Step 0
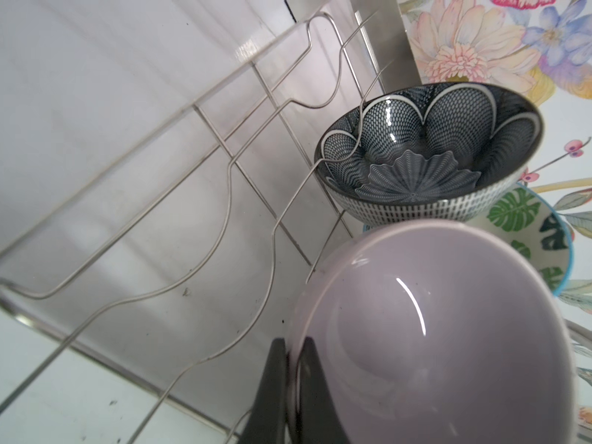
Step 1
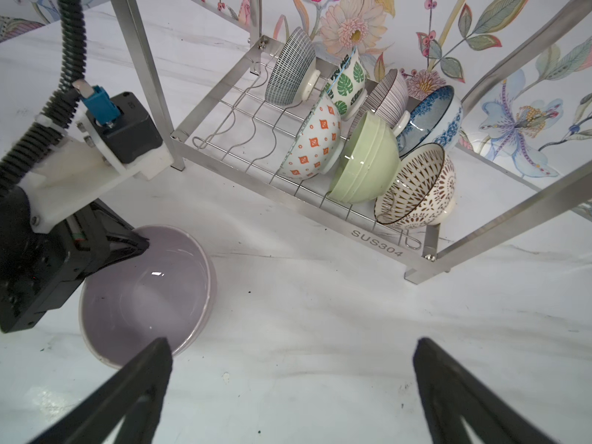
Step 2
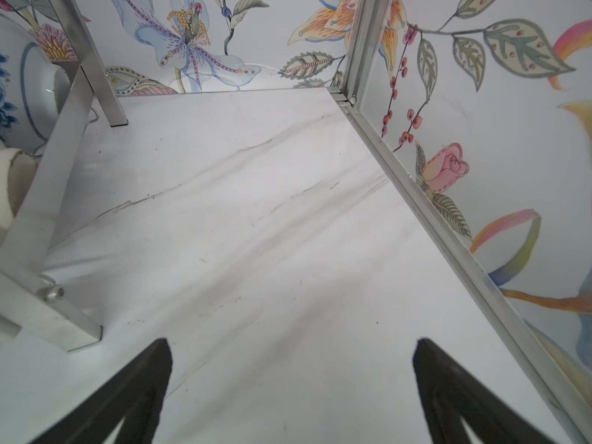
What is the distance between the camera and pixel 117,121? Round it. ~0.31 meters
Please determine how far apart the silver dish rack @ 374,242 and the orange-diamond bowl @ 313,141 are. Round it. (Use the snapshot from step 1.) ~0.14 meters
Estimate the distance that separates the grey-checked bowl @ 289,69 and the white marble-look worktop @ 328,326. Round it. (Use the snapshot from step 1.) ~0.33 meters
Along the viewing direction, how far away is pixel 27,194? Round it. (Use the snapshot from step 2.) ~0.14 meters
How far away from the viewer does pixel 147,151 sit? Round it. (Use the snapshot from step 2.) ~0.29 meters
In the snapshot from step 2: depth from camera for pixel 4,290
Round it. ~0.11 meters
